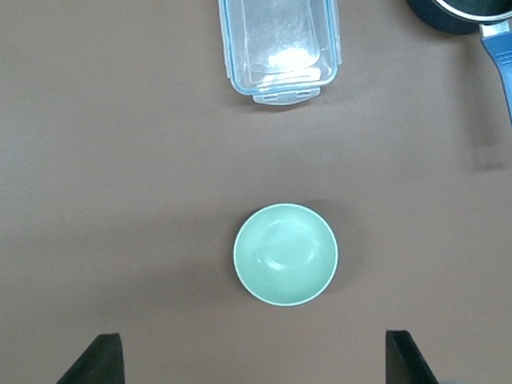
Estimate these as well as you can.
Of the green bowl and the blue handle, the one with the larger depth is the green bowl.
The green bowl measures 14 cm across.
